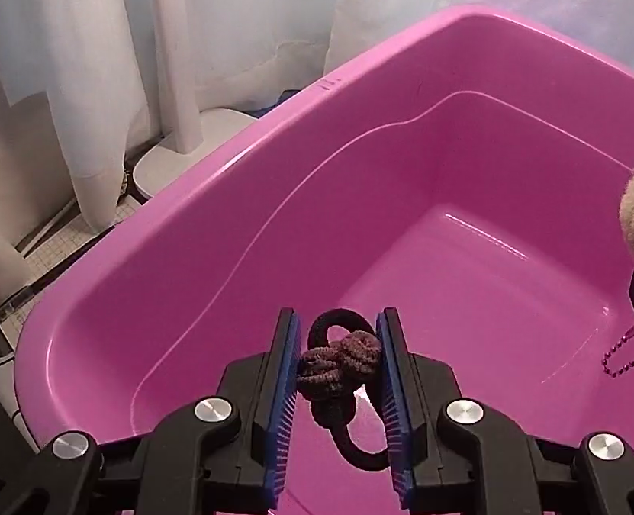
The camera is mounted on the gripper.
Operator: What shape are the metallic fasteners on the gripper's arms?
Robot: Round
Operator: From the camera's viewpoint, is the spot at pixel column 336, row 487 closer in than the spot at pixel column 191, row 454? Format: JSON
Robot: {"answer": false}
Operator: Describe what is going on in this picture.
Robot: A black gripper is holding a dark, knotted loop with a fuzzy brown part over a large pink tub. Part of a fuzzy tan item and a beaded chain show at the right edge. Behind the tub are pale, draped fabric and a white stand with a rounded base.
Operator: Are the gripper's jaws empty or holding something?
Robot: Holding something
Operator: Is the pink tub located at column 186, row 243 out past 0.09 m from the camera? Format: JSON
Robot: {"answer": true}
